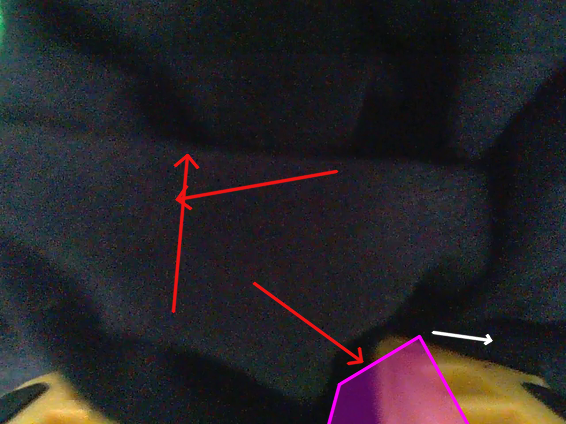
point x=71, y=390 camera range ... 6.2 centimetres
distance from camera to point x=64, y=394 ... 6.1 centimetres
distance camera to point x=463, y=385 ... 6.7 centimetres
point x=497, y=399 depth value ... 5.9 centimetres
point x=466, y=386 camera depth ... 6.6 centimetres
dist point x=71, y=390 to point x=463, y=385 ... 7.3 centimetres
